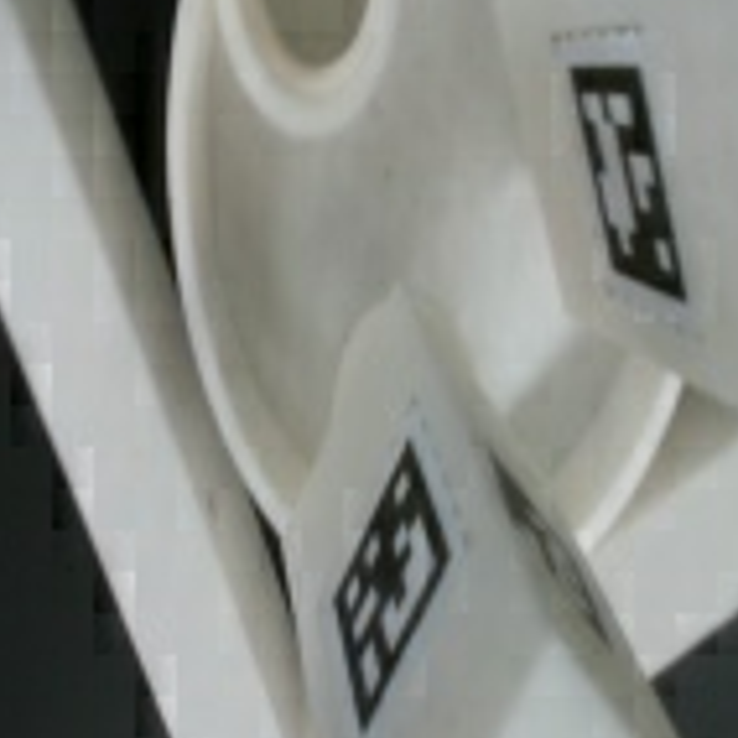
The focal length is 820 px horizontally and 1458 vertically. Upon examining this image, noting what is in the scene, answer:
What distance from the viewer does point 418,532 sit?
0.392 ft

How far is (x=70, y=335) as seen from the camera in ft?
0.510

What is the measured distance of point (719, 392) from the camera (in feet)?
0.362

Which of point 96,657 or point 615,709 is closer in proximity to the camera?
point 615,709

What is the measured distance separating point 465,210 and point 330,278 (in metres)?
0.030

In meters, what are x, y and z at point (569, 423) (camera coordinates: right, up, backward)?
(0.043, -0.007, -0.175)

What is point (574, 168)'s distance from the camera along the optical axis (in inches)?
5.30

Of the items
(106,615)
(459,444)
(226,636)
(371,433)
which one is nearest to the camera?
(459,444)

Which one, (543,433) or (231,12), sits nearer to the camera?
(231,12)

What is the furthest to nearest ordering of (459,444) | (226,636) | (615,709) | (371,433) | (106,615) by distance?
(106,615) → (226,636) → (371,433) → (459,444) → (615,709)

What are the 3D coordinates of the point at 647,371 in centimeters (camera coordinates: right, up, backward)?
(5.5, 0.0, -16.2)

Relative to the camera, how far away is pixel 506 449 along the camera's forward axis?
0.442ft

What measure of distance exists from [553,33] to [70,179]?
0.282 feet

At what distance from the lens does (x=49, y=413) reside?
15.8cm

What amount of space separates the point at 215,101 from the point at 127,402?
0.040 meters

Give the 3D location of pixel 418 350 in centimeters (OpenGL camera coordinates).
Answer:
(0.8, 0.2, -13.5)

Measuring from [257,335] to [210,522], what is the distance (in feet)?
0.086

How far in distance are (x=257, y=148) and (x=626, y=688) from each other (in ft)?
0.332

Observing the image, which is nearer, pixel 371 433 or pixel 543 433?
pixel 371 433

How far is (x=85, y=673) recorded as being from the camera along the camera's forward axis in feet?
0.660

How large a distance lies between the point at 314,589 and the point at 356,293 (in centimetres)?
5.0

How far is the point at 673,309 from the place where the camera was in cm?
11.7

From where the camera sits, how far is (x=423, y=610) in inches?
4.45
